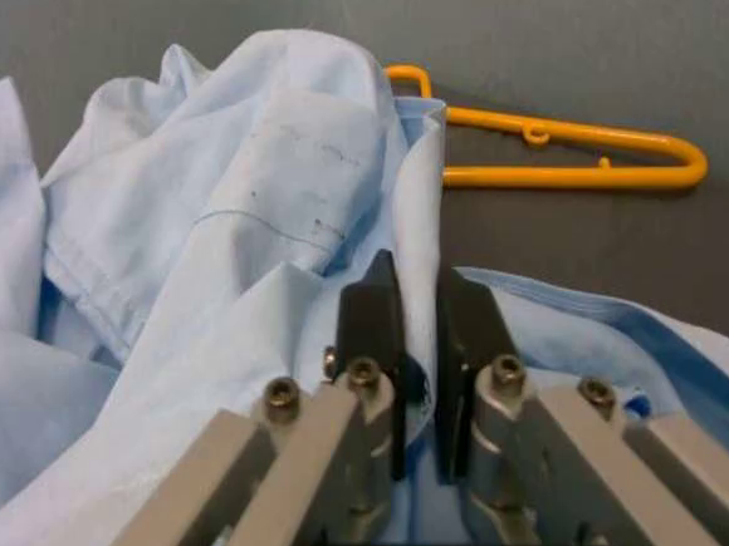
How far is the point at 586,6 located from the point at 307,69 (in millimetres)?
272

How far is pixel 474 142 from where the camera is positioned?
1.122ft

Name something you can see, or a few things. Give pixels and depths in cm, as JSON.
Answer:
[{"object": "shirt", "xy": [258, 192], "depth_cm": 16.6}]

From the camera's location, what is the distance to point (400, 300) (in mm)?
120

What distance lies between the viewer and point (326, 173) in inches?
6.81

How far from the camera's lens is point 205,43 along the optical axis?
47.2 cm

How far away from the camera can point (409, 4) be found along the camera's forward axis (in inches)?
18.60

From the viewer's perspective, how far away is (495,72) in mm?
420

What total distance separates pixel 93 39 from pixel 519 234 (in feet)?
1.38

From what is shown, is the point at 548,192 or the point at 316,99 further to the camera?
the point at 548,192

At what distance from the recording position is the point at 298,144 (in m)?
0.17

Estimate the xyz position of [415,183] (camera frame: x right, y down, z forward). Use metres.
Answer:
(0.018, -0.024, 0.147)

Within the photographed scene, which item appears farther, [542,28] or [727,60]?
[542,28]

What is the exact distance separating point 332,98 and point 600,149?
0.24 m

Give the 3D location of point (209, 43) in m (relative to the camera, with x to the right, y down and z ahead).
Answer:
(-0.180, -0.200, 0.475)

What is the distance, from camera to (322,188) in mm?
172

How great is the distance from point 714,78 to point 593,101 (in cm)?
8.3

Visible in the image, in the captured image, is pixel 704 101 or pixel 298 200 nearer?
pixel 298 200
